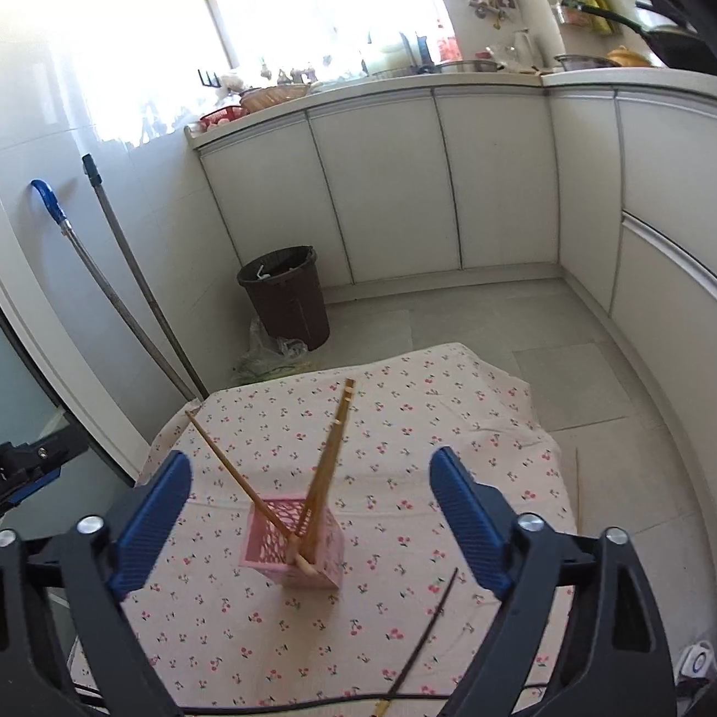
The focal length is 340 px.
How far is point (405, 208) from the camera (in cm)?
99.7
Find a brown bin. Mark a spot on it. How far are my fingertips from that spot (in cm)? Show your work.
Where the fingertips would meet: pixel (314, 458), depth ≈ 12.9 cm
Brown bin: pixel (288, 297), depth ≈ 97.8 cm
Ahead = object depth - fingertip depth = 97.8 - 12.9 = 84.9 cm
Right of the fingertips ≈ -6.8 cm
Down from the fingertips ≈ -23.2 cm
Straight-line distance = √(ahead² + right² + down²) = √(84.9² + (-6.8)² + (-23.2)²) = 88.3 cm
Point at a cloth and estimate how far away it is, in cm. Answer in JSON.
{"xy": [223, 636], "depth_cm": 27.9}
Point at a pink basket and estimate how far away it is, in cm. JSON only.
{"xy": [263, 554], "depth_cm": 28.7}
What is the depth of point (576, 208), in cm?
73.8
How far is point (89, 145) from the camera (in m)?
0.534
